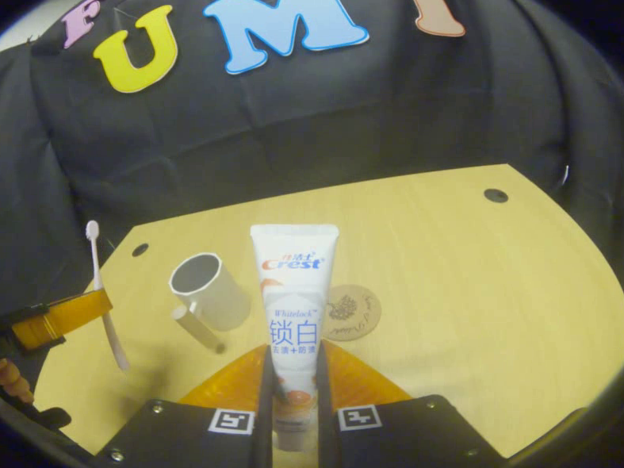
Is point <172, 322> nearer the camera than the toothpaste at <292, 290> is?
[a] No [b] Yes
a
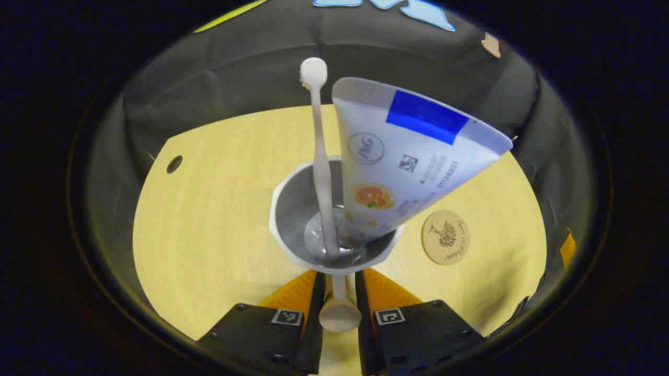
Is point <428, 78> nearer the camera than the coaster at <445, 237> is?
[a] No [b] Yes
a
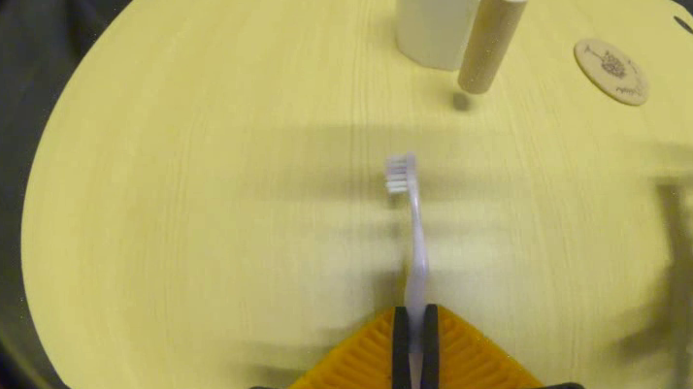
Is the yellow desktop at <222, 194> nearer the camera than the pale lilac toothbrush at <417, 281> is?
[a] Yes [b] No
b
